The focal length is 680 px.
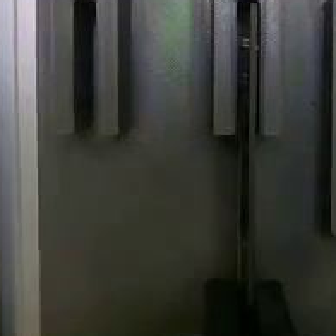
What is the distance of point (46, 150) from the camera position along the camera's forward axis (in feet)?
0.57

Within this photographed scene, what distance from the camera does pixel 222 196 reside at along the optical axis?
0.17 m

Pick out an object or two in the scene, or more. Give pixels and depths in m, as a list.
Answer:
- grey slotted holder plate (160,240): 0.176 m

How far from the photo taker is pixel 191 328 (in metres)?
0.18

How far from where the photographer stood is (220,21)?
0.513ft

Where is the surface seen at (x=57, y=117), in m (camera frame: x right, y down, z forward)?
(-0.024, -0.011, 0.150)

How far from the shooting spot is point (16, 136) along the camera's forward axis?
0.600 ft

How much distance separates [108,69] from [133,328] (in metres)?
0.07

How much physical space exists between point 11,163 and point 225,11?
0.07 m

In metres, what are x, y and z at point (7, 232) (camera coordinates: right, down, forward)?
(-0.043, 0.017, 0.187)

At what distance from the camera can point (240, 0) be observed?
0.510ft

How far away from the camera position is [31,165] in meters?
0.18

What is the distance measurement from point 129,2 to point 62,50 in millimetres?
26

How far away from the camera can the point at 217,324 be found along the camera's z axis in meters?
0.13
